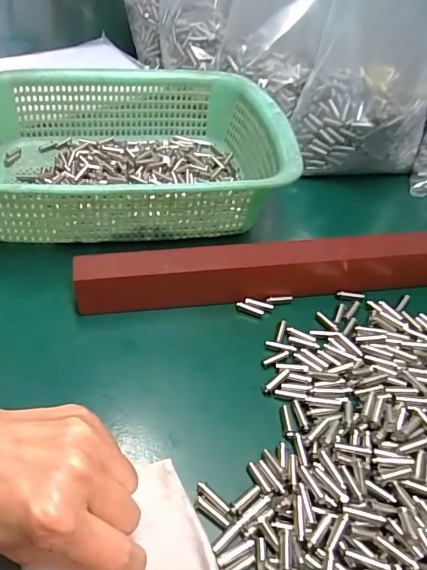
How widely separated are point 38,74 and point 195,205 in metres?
0.238

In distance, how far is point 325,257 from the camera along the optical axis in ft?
1.103

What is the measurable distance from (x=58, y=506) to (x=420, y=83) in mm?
467

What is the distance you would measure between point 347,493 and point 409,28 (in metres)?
0.426

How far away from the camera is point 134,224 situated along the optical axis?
1.178 ft

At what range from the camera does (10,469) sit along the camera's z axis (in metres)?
0.164

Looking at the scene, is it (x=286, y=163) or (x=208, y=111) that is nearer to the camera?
(x=286, y=163)

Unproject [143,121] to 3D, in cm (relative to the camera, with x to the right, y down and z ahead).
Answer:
(-8.1, -18.2, 49.6)

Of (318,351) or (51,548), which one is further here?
(318,351)

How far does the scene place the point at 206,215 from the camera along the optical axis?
367mm

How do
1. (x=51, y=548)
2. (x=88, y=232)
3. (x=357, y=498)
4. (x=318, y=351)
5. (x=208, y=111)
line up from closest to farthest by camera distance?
1. (x=51, y=548)
2. (x=357, y=498)
3. (x=318, y=351)
4. (x=88, y=232)
5. (x=208, y=111)

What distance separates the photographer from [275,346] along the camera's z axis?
31.4 cm

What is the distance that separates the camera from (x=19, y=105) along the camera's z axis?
450mm

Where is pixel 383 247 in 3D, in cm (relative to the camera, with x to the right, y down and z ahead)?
(12.6, -2.7, 35.1)

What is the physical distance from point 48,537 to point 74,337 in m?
0.172

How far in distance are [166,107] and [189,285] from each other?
0.858ft

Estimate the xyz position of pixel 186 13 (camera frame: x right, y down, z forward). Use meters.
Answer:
(-0.040, -0.361, 0.607)

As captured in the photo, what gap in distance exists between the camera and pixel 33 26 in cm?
132.6

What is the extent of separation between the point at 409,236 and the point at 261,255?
122 mm

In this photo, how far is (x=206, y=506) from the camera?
22.7 centimetres

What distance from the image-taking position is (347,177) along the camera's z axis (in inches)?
19.74

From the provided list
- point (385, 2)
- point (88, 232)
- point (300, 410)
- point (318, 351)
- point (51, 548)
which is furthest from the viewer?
point (385, 2)

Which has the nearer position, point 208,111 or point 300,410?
point 300,410
